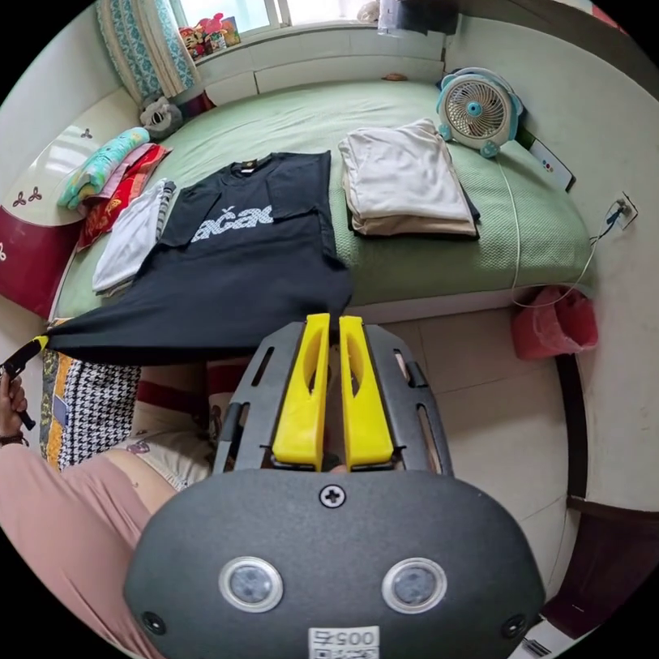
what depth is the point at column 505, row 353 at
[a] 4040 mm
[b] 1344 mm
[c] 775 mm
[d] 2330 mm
c
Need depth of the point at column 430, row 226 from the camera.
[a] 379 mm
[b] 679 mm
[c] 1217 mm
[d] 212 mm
a
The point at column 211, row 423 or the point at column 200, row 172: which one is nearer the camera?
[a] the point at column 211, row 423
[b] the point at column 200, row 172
a
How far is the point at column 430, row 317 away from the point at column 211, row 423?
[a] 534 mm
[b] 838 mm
b
